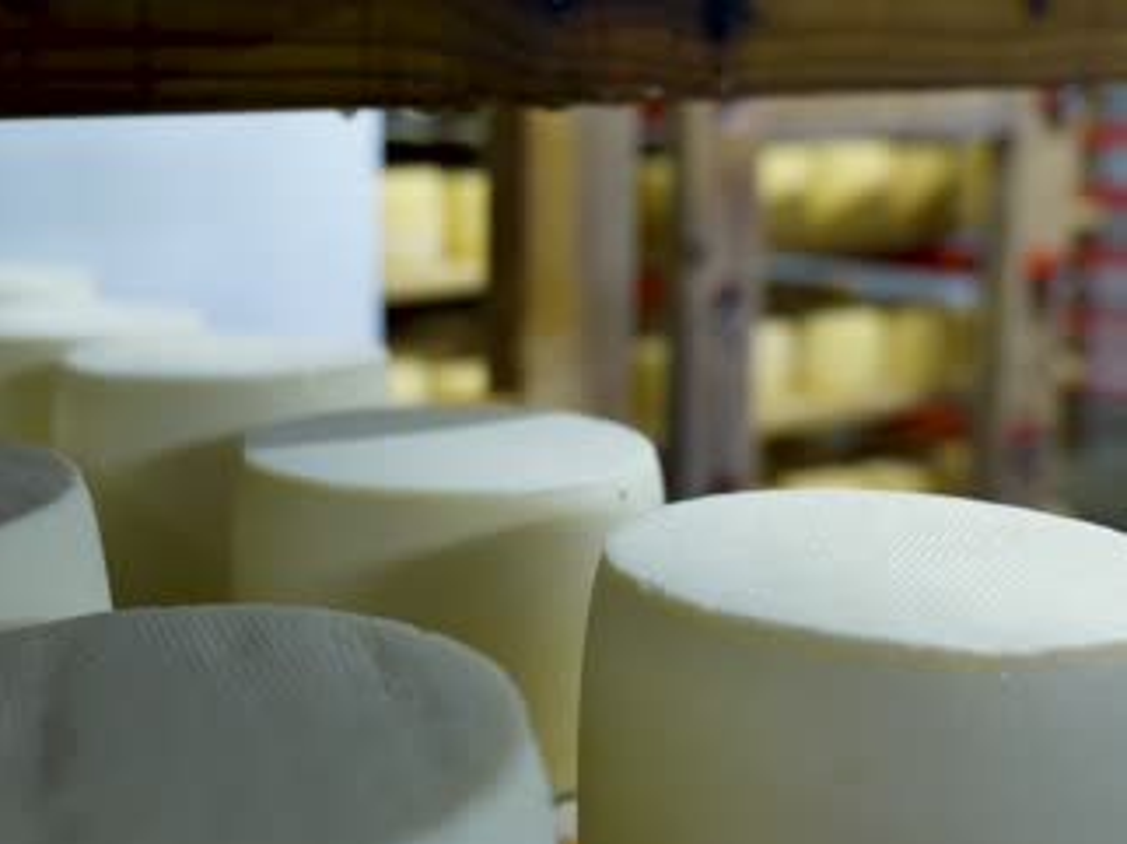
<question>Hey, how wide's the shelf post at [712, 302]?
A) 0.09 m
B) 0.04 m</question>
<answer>A</answer>
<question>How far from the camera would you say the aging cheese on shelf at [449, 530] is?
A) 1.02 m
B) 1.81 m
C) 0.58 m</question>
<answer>A</answer>
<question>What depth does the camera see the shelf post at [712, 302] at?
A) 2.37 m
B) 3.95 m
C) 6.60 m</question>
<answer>A</answer>
